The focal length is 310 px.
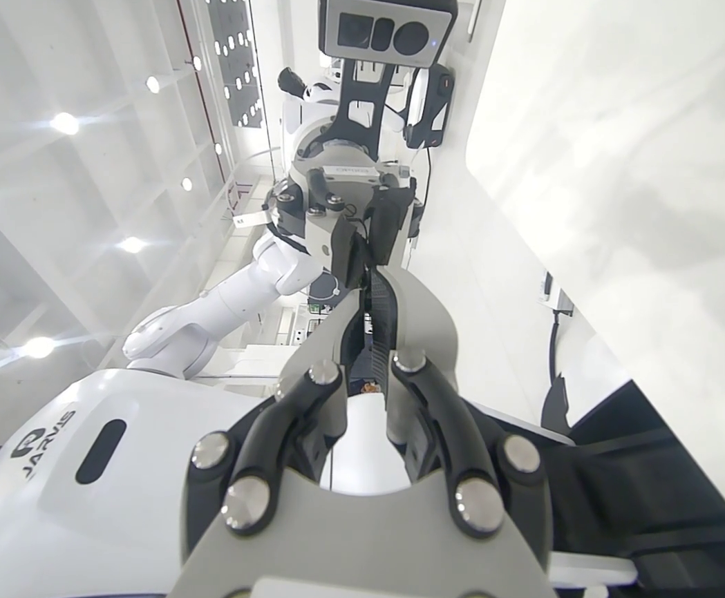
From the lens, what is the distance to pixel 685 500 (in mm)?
486

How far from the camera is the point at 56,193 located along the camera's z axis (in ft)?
13.38

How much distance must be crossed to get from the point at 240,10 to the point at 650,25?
308.70 inches

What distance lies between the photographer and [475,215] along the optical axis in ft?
6.95

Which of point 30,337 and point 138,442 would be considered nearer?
point 138,442

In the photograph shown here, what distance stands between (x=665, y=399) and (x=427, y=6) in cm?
31.1

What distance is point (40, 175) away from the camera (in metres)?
3.89

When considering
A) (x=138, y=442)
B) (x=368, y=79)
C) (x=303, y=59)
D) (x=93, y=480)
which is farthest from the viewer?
(x=303, y=59)

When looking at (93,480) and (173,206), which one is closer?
(93,480)

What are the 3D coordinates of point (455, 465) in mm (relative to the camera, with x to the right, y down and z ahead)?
(19, 34, 65)

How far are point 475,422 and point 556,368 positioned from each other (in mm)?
1508

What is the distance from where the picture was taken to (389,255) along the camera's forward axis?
155mm

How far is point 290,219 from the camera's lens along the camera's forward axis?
0.18 metres

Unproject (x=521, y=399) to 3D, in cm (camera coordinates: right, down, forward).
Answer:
(82.2, 51.2, 159.1)

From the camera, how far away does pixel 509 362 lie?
5.633 ft

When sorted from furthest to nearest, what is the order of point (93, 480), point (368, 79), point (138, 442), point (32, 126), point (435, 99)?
1. point (32, 126)
2. point (435, 99)
3. point (138, 442)
4. point (93, 480)
5. point (368, 79)

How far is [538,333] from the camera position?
145.8 cm

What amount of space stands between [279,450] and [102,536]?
40.7 cm

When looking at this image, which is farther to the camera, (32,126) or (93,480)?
(32,126)

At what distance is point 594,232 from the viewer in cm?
30.4

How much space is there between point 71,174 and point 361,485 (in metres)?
5.87

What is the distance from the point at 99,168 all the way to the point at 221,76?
3.38 meters

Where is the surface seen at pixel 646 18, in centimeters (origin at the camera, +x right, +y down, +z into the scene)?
(24.3, -24.1, 24.7)
